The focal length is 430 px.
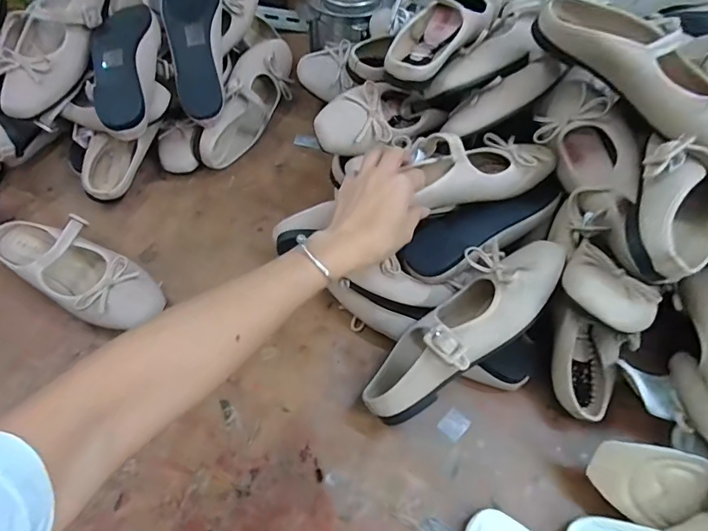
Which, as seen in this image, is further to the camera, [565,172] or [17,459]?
[565,172]

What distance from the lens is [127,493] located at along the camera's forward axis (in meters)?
0.386

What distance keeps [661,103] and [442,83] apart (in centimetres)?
19.8

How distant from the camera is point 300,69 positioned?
2.076 feet

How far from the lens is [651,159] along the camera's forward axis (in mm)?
402

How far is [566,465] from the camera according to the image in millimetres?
439

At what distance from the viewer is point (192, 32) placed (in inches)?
21.04

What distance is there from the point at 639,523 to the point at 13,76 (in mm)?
822

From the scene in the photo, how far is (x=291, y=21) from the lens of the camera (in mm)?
788

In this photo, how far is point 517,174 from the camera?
0.476m

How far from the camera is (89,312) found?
43.0 cm

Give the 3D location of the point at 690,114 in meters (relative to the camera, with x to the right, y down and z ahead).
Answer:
(0.284, -0.129, 0.395)

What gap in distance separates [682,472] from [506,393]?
14.7 centimetres

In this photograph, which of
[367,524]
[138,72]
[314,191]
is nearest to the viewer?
[367,524]

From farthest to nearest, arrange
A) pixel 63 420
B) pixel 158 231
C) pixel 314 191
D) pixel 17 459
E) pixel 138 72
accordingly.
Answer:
1. pixel 314 191
2. pixel 158 231
3. pixel 138 72
4. pixel 63 420
5. pixel 17 459

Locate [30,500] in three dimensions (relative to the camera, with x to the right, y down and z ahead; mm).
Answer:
(-150, 109, 184)

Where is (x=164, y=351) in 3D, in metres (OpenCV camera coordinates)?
(-0.121, 0.055, 0.260)

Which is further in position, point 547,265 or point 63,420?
point 547,265

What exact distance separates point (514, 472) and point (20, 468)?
1.348 ft

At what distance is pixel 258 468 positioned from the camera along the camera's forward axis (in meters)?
0.409

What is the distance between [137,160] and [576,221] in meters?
0.538

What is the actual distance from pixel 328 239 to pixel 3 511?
26.1 centimetres
